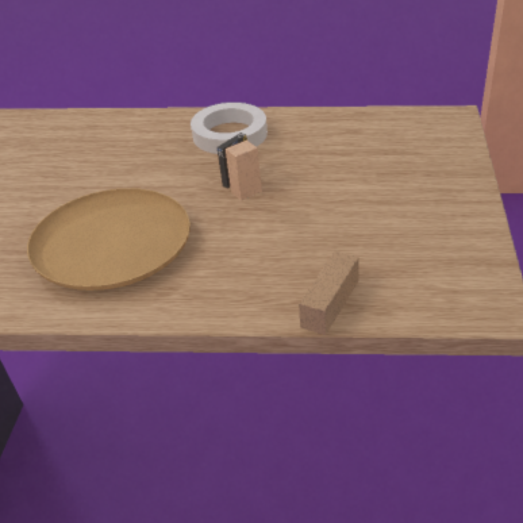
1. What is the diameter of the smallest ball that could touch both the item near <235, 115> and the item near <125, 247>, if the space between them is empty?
13.8 cm.
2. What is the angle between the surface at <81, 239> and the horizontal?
0°.
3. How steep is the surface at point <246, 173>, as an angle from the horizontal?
90°.
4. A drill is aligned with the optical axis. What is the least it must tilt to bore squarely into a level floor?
51°.
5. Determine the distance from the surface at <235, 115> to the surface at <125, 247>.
33.3 cm.
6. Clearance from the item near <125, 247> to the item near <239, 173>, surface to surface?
7.8 cm.
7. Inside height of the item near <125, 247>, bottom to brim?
1.5 cm.
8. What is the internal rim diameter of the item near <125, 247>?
19.2 cm.
